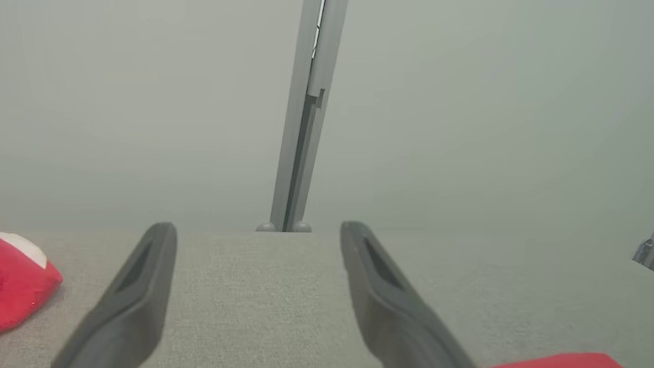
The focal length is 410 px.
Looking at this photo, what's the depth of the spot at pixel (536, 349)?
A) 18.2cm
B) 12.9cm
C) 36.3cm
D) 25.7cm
C)
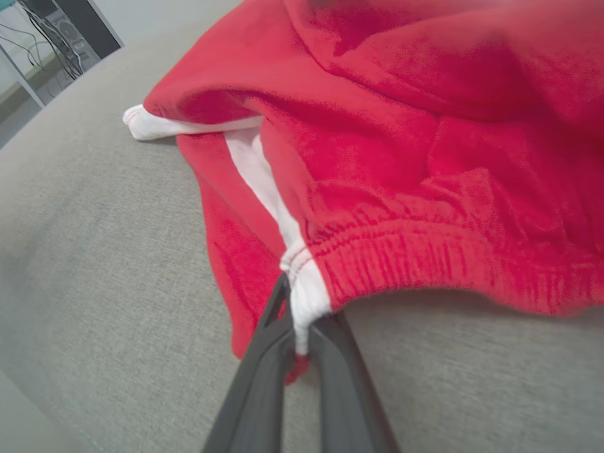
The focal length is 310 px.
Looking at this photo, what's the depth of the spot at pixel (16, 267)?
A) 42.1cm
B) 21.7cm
B)
